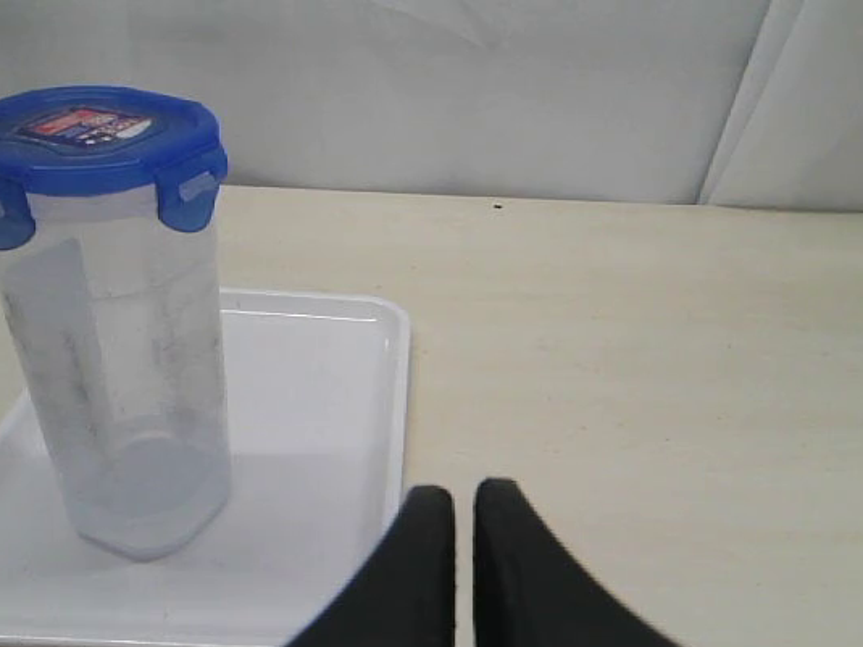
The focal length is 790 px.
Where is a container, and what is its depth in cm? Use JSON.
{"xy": [120, 370], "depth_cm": 28.2}
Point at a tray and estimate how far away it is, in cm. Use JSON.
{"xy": [321, 486], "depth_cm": 39.1}
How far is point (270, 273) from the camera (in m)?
0.563
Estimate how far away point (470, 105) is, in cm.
63.3
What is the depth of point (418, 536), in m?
0.096
